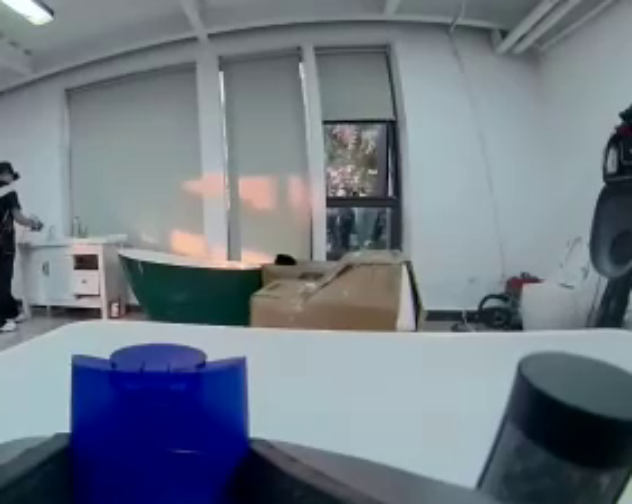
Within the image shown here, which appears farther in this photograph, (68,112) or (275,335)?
(68,112)

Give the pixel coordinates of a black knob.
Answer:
(566, 435)

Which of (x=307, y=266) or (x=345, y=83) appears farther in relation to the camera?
(x=345, y=83)

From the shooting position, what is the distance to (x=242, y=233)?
313.0 centimetres

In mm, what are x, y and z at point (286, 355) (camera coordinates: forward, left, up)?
(628, 47, -193)

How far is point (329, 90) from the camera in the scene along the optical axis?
3166mm

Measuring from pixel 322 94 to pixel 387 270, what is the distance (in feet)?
7.110

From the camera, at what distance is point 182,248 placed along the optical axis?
304.2cm

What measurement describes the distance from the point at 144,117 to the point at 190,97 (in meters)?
0.510

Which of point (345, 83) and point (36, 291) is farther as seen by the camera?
point (345, 83)

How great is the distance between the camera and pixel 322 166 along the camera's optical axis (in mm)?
3081

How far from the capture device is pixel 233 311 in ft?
8.109

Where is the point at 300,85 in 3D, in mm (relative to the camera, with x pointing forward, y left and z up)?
(3117, 66, 1544)

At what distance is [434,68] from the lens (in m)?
3.098

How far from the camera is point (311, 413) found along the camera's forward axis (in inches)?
17.67

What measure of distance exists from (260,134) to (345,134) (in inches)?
31.02

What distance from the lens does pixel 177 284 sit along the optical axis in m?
2.331

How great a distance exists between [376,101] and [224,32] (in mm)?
1539
